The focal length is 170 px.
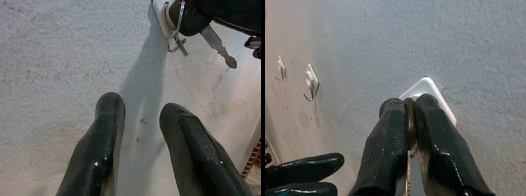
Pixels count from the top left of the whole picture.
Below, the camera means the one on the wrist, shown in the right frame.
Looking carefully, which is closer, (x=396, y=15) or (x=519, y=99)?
(x=519, y=99)

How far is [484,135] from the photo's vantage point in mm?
97

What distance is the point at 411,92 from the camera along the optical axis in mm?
127

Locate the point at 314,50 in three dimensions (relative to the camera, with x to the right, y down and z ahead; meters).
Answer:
(-0.122, -0.070, 0.245)

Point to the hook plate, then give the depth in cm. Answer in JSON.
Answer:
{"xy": [428, 92], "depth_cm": 11.5}

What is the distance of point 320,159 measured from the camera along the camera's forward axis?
0.547ft

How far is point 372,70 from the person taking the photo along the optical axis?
0.159 meters

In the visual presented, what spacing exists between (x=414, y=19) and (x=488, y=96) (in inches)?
2.68

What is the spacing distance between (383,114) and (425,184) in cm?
3.6

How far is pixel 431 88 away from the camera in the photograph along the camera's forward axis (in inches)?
4.43

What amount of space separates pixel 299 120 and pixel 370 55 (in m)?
0.377

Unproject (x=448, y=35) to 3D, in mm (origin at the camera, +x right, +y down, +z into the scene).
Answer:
(31, -37, 97)

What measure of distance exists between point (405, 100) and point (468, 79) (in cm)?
4.3

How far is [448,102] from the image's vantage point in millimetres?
109

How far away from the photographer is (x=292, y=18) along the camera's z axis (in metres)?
0.281

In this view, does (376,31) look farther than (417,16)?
Yes

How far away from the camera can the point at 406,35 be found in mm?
118

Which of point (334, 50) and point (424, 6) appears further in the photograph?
point (334, 50)
